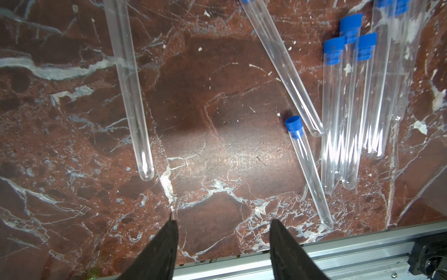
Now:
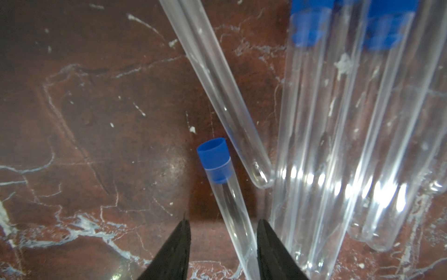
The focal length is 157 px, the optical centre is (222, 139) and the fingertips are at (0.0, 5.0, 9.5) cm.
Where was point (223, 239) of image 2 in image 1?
[295, 176]
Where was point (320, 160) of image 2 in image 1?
[342, 117]
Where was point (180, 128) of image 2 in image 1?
[272, 115]
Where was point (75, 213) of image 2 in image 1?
[212, 178]
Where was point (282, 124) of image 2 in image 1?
[324, 103]
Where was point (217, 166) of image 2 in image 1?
[296, 130]
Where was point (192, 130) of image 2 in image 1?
[278, 115]
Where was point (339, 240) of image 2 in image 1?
[357, 162]
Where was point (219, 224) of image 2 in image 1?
[293, 166]
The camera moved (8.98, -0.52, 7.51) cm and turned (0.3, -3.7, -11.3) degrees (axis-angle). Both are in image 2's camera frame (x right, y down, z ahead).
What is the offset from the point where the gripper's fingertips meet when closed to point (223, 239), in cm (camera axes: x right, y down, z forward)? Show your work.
In image 1: (295, 176)
Lens distortion: small
Without the rotation = (295, 176) rotated by (-0.3, 3.7, 11.3) degrees = (299, 193)
Shift in x = 299 - 223 = 76 px
Pixels from centre = 299 - 222 = 77 px
Depth = (focal length * move right - pixels from centre * move ahead) / shift = (157 * 8.98 - 77 * 7.51) / 76 = (1409.86 - 578.27) / 76 = 831.59 / 76 = 10.9 cm
Right of the camera: about 0.0 cm
Down from the camera: about 6.5 cm
Offset = (right, down, depth) - fingertips = (0.0, 6.5, 10.9) - (0.0, 5.0, 9.5) = (0.0, 1.5, 1.4) cm
Between the fingers? no
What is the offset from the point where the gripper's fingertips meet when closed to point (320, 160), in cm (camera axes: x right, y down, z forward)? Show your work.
In image 1: (342, 117)
Lens distortion: small
Without the rotation = (342, 117) rotated by (-0.3, 3.7, 11.3) degrees = (361, 143)
Shift in x = 361 - 320 = 41 px
Pixels from centre = 361 - 222 = 139 px
Depth = (focal length * move right - pixels from centre * move ahead) / shift = (157 * 8.98 - 139 * 7.51) / 41 = (1409.86 - 1043.89) / 41 = 365.97 / 41 = 8.9 cm
Right of the camera = (x - centre x) * depth / focal length = (320 - 222) * 8.9 / 157 = 5.6 cm
Down from the camera = (y - centre y) * depth / focal length = (160 - 139) * 8.9 / 157 = 1.2 cm
Offset = (right, down, depth) - fingertips = (5.6, 1.2, 8.9) - (0.0, 5.0, 9.5) = (5.6, -3.8, -0.6) cm
Between the fingers? no
